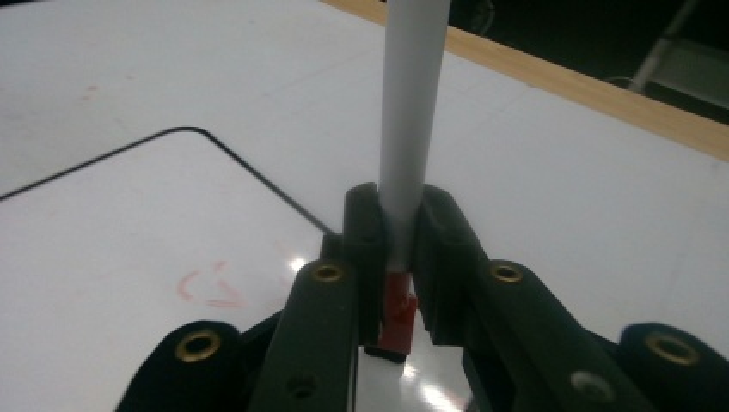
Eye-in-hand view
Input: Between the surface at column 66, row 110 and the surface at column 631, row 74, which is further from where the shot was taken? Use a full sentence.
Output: As for the surface at column 631, row 74 and the surface at column 66, row 110, the farther away is the surface at column 631, row 74.
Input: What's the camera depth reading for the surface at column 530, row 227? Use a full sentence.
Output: The camera is separated from the surface at column 530, row 227 by 0.178 m.
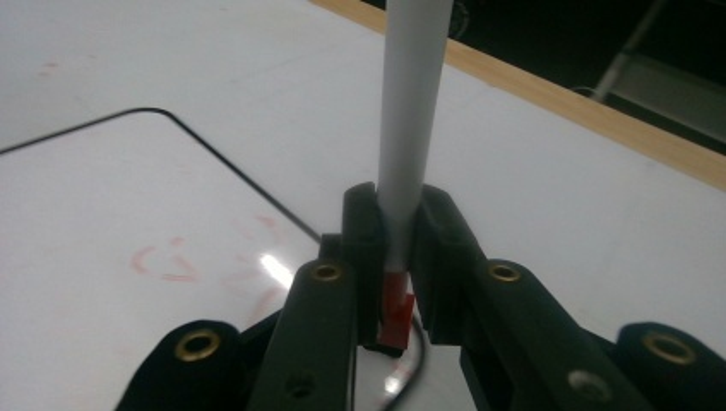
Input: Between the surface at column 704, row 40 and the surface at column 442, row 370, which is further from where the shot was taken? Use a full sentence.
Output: As for the surface at column 442, row 370 and the surface at column 704, row 40, the farther away is the surface at column 704, row 40.
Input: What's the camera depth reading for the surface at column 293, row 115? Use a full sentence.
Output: The camera is separated from the surface at column 293, row 115 by 0.230 m.
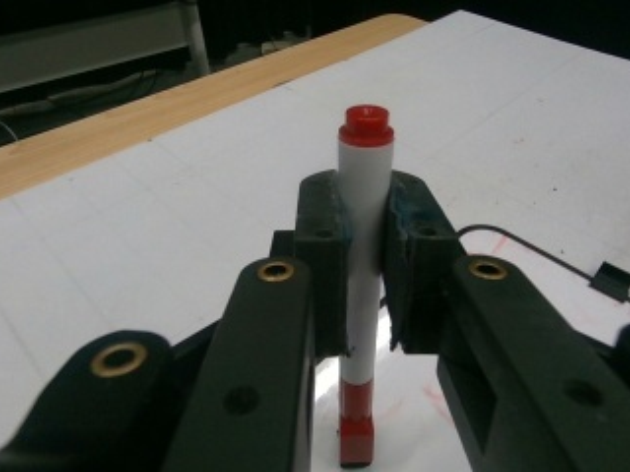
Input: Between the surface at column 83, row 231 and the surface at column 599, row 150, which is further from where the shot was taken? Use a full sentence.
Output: As for the surface at column 599, row 150 and the surface at column 83, row 231, the farther away is the surface at column 599, row 150.
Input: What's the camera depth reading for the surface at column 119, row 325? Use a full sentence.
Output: The camera is separated from the surface at column 119, row 325 by 0.193 m.
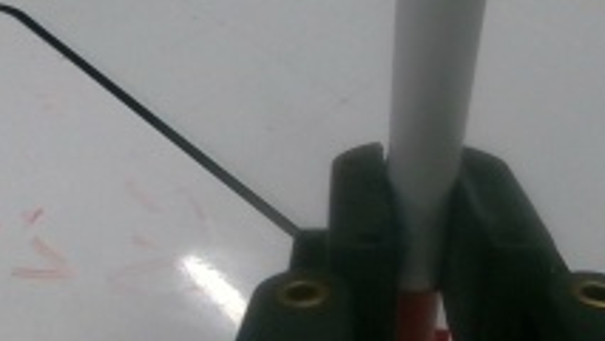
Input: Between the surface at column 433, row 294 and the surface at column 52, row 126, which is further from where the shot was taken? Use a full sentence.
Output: As for the surface at column 52, row 126 and the surface at column 433, row 294, the farther away is the surface at column 52, row 126.
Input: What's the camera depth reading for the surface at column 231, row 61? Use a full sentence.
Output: The camera is separated from the surface at column 231, row 61 by 0.217 m.
